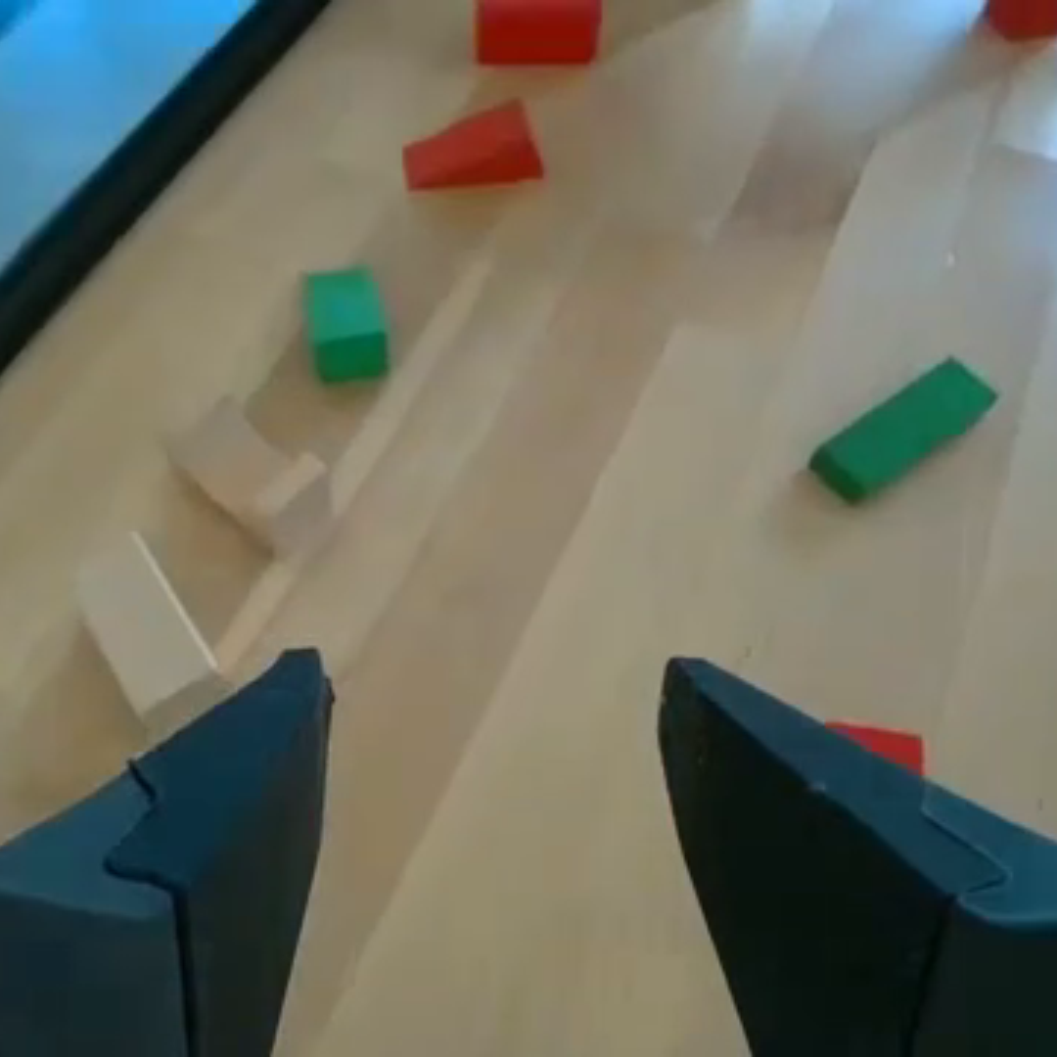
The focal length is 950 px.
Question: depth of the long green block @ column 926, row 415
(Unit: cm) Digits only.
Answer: 37.0

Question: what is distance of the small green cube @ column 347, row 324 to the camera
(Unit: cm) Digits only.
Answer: 38.4

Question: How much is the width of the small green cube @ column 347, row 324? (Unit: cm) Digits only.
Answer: 3.1

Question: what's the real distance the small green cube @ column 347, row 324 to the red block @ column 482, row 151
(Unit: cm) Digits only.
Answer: 12.8

